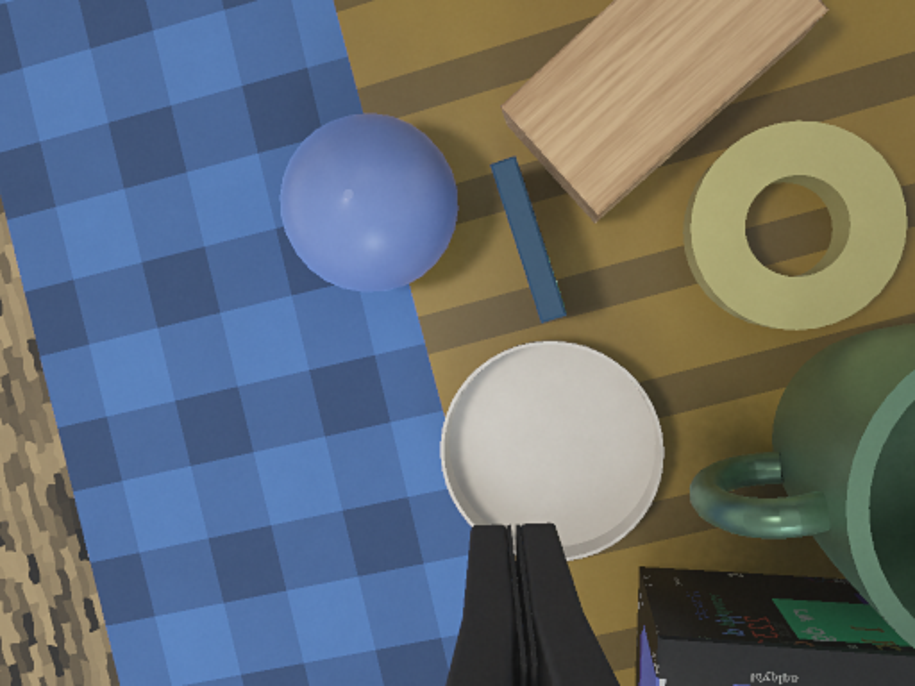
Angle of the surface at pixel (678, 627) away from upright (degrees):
1
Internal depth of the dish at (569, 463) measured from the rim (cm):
1.3
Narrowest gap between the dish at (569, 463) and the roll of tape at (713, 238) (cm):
3.7
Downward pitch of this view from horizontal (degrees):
82
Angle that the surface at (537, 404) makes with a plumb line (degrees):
90
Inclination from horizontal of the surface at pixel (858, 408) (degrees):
90
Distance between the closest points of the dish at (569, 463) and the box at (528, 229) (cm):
0.7
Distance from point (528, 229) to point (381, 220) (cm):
4.5
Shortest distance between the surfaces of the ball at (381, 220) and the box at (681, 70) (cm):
2.3
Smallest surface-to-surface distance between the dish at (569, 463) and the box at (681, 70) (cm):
4.1
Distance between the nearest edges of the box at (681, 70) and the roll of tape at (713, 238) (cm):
1.1
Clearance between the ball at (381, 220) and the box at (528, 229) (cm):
1.3
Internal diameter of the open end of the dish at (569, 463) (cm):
7.2
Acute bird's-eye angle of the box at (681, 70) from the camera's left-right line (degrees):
42
